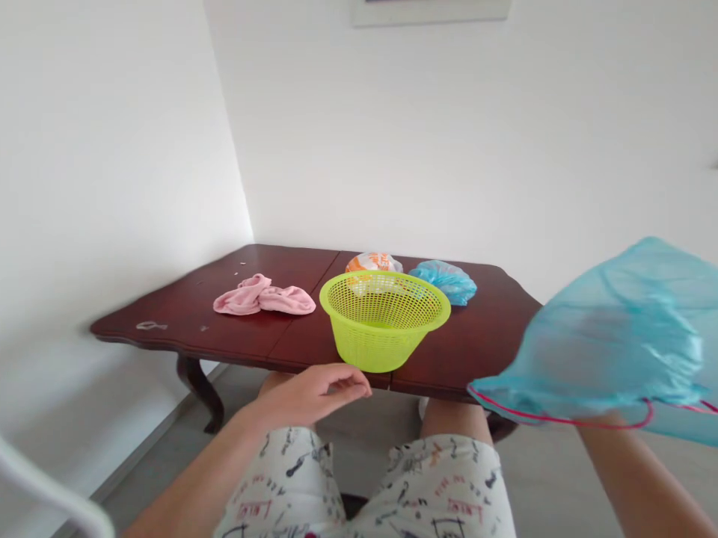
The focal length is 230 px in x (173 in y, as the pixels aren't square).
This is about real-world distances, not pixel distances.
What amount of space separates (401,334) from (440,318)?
3.37 inches

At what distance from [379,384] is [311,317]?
11.39 inches

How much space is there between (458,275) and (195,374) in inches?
39.20

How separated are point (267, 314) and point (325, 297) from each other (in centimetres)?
33.5

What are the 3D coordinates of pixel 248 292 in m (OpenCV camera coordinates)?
(-0.333, 0.093, 0.688)

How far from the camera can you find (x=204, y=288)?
0.842 metres

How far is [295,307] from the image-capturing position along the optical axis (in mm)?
693

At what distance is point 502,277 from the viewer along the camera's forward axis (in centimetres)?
106.5

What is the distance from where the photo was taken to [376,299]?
451 mm

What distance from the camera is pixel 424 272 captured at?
2.559ft

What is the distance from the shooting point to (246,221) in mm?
1214

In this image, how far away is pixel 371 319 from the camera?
0.408 metres

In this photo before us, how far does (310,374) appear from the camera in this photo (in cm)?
35.0

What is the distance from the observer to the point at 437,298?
1.578 feet

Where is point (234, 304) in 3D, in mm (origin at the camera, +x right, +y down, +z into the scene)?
(-373, 143, 684)

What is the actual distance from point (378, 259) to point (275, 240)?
74.1 cm

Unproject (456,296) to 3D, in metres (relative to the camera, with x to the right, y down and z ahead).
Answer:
(0.326, 0.123, 0.802)
